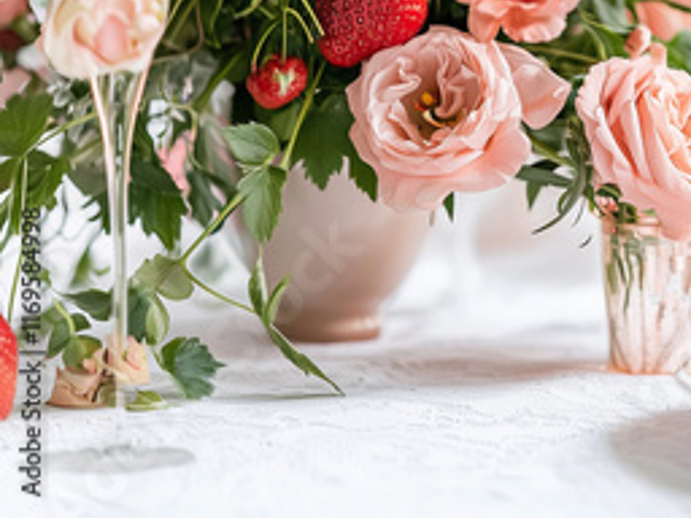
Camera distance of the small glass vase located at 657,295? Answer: 102.5 cm.
